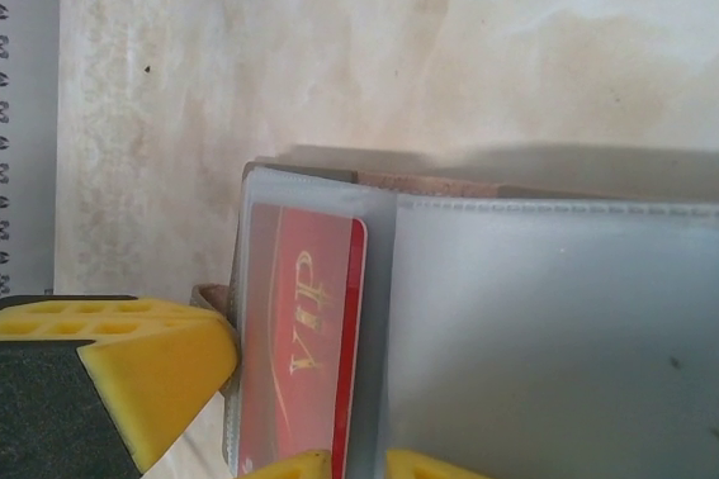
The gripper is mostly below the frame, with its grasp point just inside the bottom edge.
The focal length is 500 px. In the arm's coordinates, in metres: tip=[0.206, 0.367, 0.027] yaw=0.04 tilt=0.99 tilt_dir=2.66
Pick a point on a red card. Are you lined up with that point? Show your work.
Red card: at (307, 255)
Spot straight below the gripper: (425, 453)
Gap right in the image ≈ -0.033 m
Gap up in the image ≈ 0.042 m
Image right, in the arm's axes = (cos(yaw), sin(yaw)) = (cos(0.04), sin(0.04)) = (0.999, 0.040)
Image up, in the arm's axes = (-sin(yaw), cos(yaw)) = (-0.040, 0.999)
Move = gap right * image right + gap up * image up = -0.033 * (0.999, 0.040) + 0.042 * (-0.040, 0.999) = (-0.035, 0.041) m
Goal = tip + move = (0.206, 0.367) + (-0.035, 0.041) = (0.171, 0.408) m
Distance to move = sqrt((-0.035)^2 + 0.041^2) = 0.054 m
Lined up (within 0.02 m)? 0.054 >= 0.02, so no
